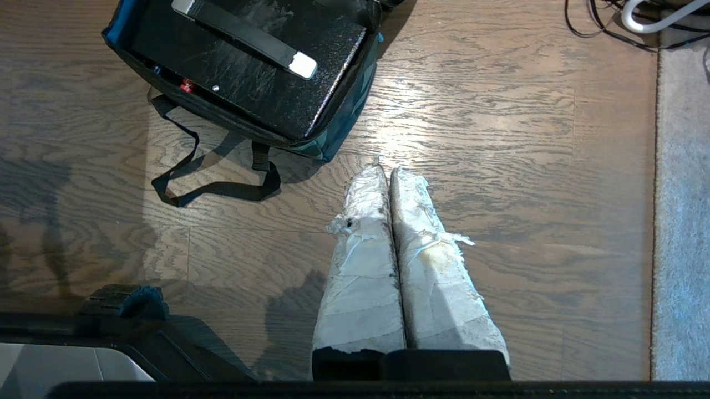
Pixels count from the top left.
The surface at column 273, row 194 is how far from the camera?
Estimated at 58.3 centimeters.

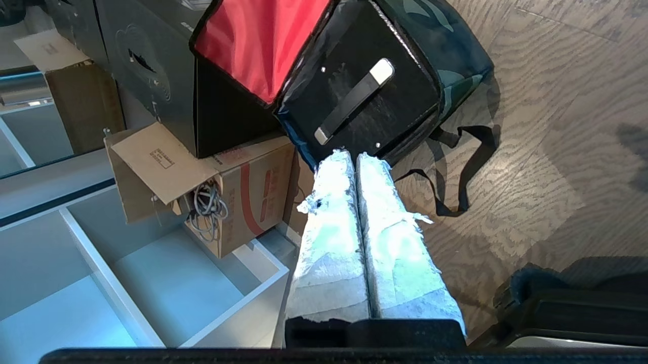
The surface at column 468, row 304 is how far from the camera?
Estimated at 69.4 centimeters.

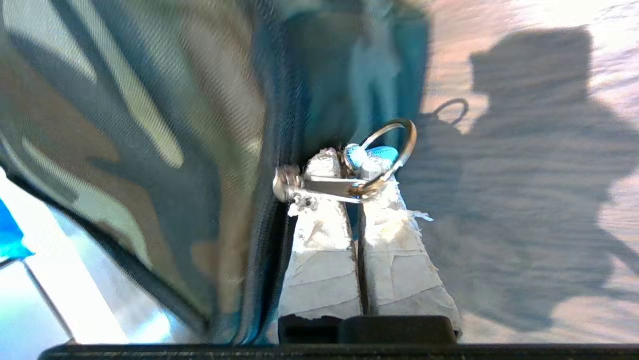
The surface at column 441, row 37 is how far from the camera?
Estimated at 21.5 centimeters.

